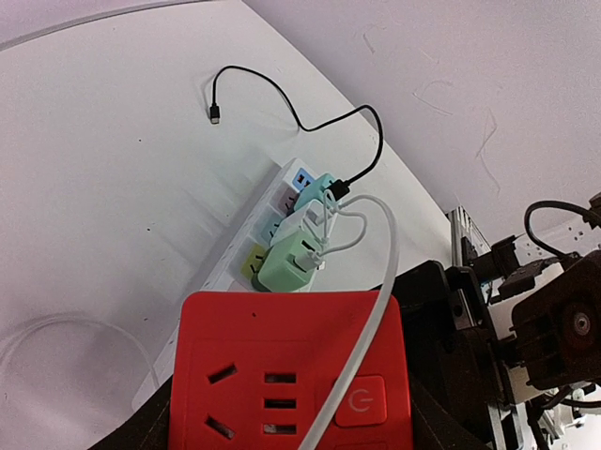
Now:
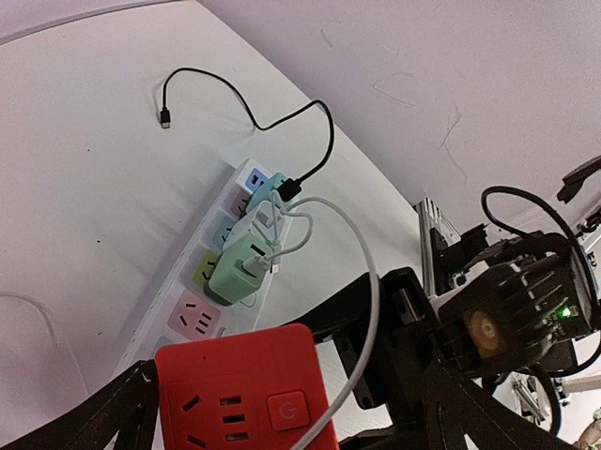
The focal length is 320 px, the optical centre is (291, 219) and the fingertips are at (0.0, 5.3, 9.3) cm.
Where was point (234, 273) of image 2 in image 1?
[285, 266]
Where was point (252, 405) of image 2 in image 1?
[309, 388]
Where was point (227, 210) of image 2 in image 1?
[275, 207]
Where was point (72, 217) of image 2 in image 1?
[123, 204]
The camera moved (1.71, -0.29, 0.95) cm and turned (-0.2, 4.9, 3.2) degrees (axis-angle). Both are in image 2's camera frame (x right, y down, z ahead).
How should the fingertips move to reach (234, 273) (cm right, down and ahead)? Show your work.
Same point in image 1: (285, 266)
Lens distortion: too large to triangulate
Estimated depth ≈ 20.5 cm
Right of the camera = (x − centre x) × depth / focal length = (234 − 291) × 20.5 / 320 = -3.7 cm
Down from the camera = (y − centre y) × depth / focal length = (273 − 219) × 20.5 / 320 = 3.5 cm
Offset = (right, down, depth) − fingertips = (-3.7, 3.5, 20.5) − (0.0, 5.3, 9.3) = (-3.7, -1.8, 11.2) cm
Would the fingertips close on that exact spot? no
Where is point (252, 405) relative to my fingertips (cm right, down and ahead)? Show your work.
Same point in image 1: (309, 388)
Lens distortion: too large to triangulate
Estimated depth ≈ 9.1 cm
Right of the camera ≈ -1.3 cm
Down from the camera ≈ 6.0 cm
Offset = (right, down, depth) − fingertips = (-1.3, 6.0, 9.1) − (0.0, 5.3, 9.3) = (-1.3, 0.7, -0.2) cm
Would the fingertips close on that exact spot? yes
